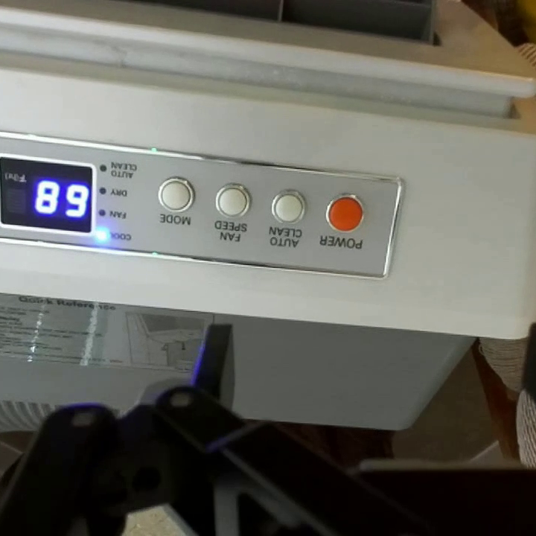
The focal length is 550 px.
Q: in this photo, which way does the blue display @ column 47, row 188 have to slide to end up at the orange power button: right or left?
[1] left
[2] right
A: 2
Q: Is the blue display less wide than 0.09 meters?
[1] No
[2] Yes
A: 2
